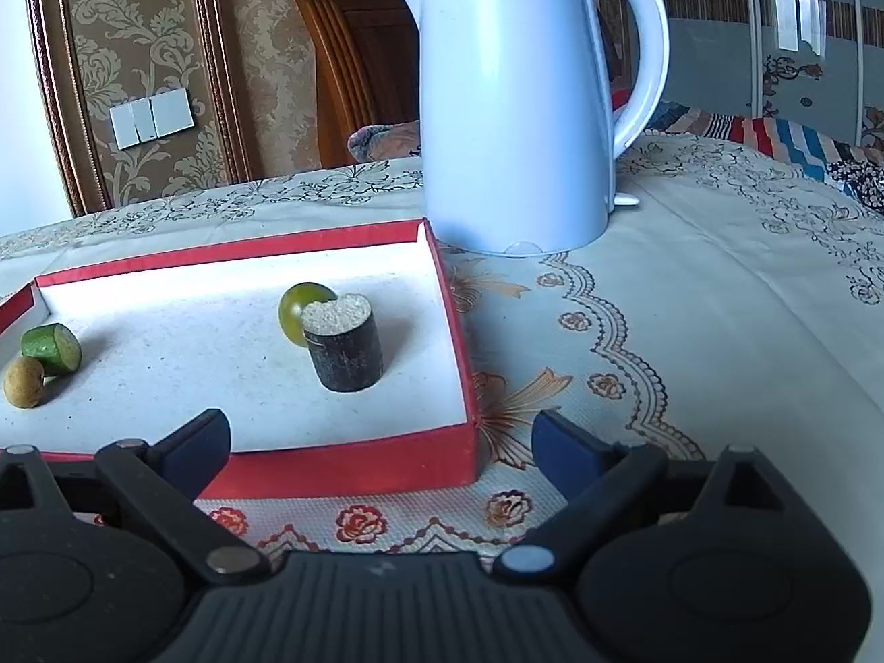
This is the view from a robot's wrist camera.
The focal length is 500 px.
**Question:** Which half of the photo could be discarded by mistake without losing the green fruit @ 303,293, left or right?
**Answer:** right

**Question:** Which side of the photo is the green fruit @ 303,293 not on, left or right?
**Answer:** right

